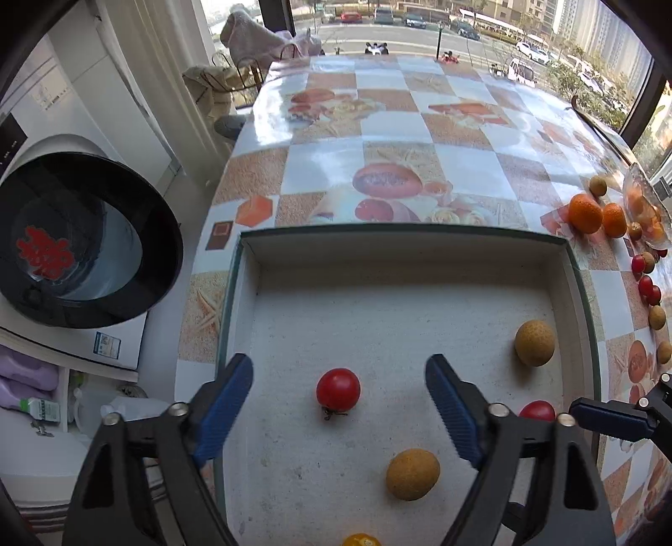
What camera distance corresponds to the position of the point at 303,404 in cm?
12.7

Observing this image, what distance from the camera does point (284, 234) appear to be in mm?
134

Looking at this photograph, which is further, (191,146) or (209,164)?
(209,164)

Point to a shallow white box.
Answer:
(402,248)

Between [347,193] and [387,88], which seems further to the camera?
[387,88]

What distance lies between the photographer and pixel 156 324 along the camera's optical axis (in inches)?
28.89

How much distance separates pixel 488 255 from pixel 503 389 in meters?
0.082

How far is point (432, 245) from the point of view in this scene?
0.457 feet

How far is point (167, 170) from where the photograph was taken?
967 millimetres

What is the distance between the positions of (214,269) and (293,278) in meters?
0.061

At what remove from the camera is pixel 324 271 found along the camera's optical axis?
6.12 inches

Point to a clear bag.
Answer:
(642,209)

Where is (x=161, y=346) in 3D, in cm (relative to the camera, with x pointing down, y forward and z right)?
(19.9, 70.5, -59.1)

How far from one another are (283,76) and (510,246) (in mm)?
364

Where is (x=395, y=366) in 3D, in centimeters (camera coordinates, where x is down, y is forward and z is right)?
(4.2, 13.2, 3.0)

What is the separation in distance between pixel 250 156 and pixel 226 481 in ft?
0.818

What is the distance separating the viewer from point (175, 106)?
57.3 cm

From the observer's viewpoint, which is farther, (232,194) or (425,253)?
(232,194)

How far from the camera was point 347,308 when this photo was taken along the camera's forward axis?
0.481ft

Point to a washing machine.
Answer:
[80, 240]
